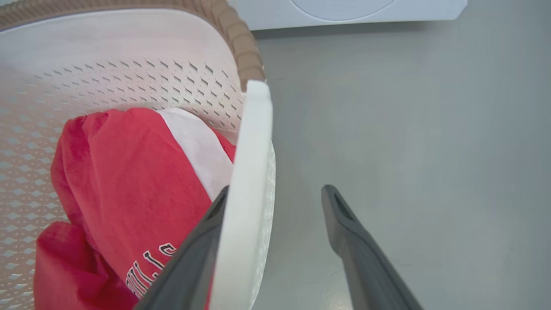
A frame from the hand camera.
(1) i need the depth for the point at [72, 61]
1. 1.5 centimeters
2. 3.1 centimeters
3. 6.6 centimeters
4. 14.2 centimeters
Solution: 4
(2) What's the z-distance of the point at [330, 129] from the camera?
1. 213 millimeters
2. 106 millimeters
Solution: 1
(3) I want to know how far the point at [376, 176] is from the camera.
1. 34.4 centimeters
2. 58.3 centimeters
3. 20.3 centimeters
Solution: 3
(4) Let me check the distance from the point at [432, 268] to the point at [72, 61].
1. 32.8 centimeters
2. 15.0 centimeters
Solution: 1
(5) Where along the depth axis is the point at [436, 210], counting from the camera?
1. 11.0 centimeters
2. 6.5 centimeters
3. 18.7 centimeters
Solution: 3
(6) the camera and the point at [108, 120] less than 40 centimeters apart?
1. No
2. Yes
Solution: 2
